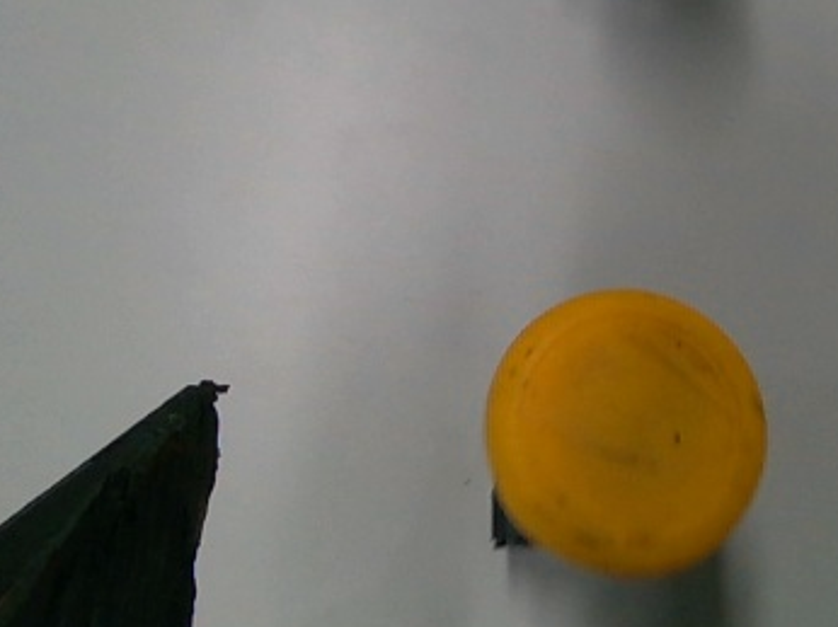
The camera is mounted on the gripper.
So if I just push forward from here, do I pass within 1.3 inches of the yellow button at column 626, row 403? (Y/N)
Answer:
Y.
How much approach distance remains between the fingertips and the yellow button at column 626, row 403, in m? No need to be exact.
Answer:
Approximately 0.02 metres.
